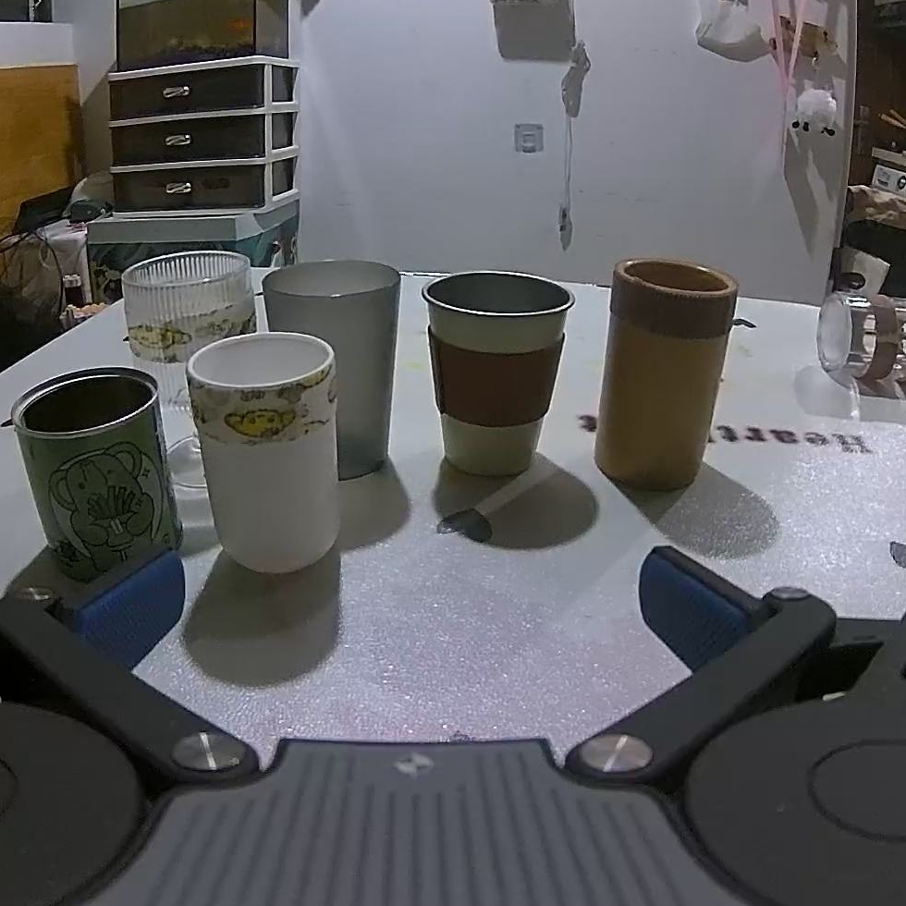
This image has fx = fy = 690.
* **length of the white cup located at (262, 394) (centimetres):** 11
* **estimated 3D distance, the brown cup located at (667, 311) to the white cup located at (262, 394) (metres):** 0.21
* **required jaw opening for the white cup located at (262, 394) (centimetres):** 6
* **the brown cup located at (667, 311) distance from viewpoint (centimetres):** 34
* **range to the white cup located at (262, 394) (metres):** 0.27
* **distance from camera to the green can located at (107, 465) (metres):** 0.28
